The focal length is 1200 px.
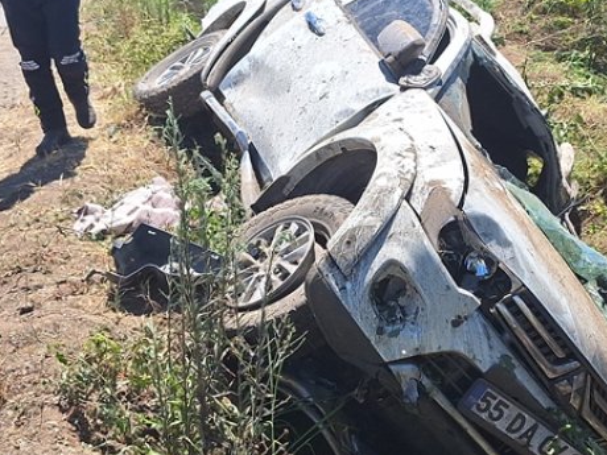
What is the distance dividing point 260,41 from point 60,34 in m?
1.40

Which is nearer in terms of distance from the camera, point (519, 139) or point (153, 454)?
point (153, 454)

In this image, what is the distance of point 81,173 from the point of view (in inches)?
281

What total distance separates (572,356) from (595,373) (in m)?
0.11

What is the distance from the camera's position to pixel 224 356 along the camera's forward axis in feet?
13.9

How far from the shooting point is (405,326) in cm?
405

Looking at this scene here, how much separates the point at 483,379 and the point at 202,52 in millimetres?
3995

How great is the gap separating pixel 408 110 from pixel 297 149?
0.86m

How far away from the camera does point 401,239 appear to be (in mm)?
4078

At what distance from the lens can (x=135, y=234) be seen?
548cm

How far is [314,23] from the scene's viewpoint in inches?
245

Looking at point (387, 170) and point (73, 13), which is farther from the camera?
point (73, 13)

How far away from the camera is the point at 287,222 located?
4.84 m

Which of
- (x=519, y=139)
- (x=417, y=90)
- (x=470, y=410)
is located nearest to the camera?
(x=470, y=410)

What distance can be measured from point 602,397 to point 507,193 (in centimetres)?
91

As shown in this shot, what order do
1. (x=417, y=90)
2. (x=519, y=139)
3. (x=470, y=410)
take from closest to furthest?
(x=470, y=410), (x=417, y=90), (x=519, y=139)

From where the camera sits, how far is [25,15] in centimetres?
726

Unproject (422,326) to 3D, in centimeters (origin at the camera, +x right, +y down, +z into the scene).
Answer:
(41, 33, 405)

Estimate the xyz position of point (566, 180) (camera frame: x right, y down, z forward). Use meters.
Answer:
(1.40, -0.25, 6.25)

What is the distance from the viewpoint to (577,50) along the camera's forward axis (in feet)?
28.3

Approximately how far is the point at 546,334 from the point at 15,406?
1947 millimetres

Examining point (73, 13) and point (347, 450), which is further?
point (73, 13)

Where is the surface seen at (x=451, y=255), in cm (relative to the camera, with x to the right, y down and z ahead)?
(53, 10, 423)
